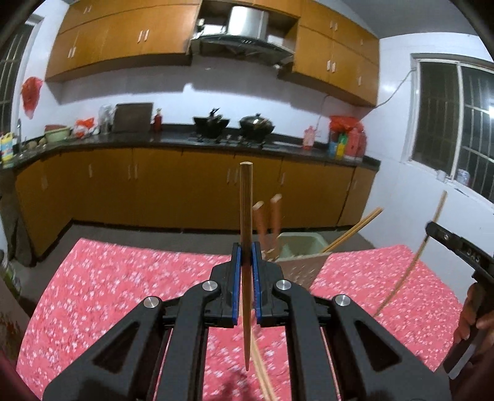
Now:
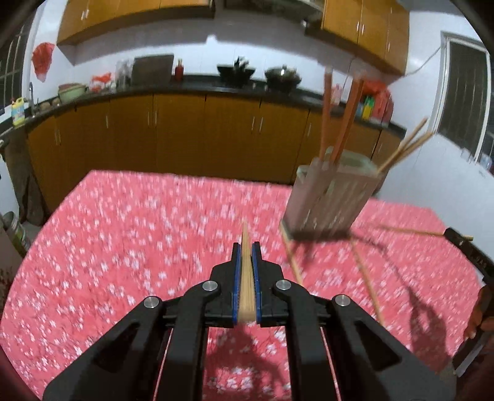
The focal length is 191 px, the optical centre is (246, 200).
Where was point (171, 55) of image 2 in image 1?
[151, 104]
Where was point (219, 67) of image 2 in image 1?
[195, 118]
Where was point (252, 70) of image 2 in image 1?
[227, 120]
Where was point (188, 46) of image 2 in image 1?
[167, 94]
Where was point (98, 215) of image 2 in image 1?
[92, 286]
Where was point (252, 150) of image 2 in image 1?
[229, 201]
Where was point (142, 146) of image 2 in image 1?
[124, 197]
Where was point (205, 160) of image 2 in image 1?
[184, 212]
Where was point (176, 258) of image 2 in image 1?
hidden
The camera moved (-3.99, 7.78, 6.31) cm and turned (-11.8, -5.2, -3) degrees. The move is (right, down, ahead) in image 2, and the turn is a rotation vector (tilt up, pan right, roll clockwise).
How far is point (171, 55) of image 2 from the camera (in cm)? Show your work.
Match in image 1: (151, 104)
Lens distortion: too large to triangulate
Depth by eye ≈ 128.6 cm
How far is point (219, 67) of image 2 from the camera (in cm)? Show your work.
Match in image 1: (195, 118)
Lens distortion: too large to triangulate
Depth by eye ≈ 121.5 cm
